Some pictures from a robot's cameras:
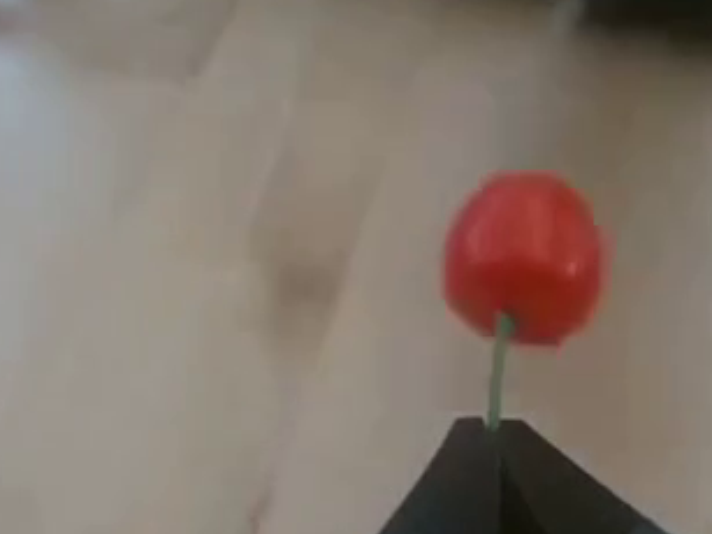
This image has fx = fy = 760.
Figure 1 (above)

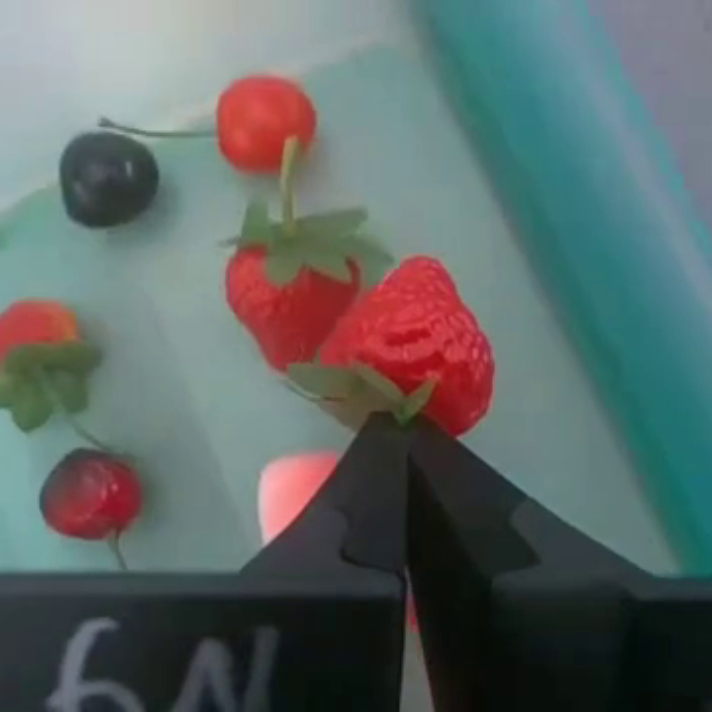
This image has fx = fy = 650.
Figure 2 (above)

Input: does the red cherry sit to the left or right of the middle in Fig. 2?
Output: Left.
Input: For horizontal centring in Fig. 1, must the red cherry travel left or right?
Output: Left.
